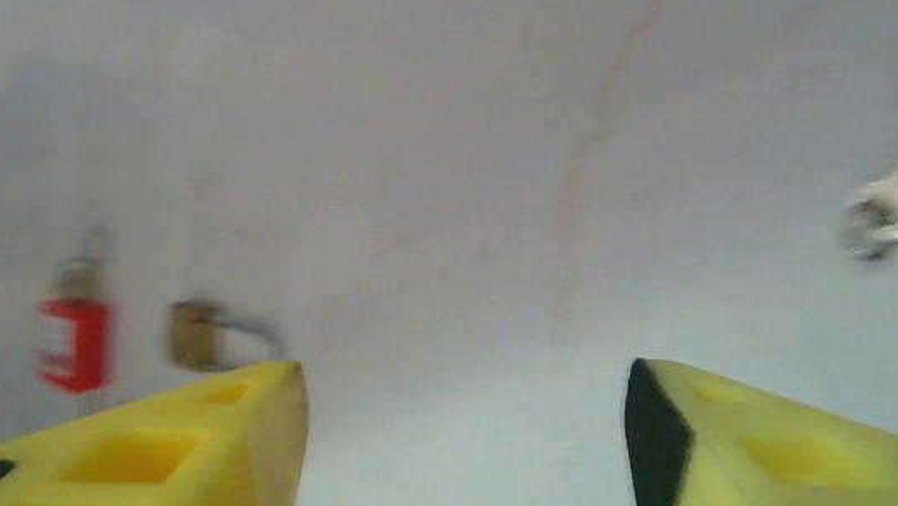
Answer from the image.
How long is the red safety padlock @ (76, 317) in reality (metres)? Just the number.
0.078
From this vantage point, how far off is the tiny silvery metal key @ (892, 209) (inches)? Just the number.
6.3
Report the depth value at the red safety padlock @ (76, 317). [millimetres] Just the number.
354
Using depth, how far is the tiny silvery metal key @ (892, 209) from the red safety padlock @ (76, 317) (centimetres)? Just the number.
37.5
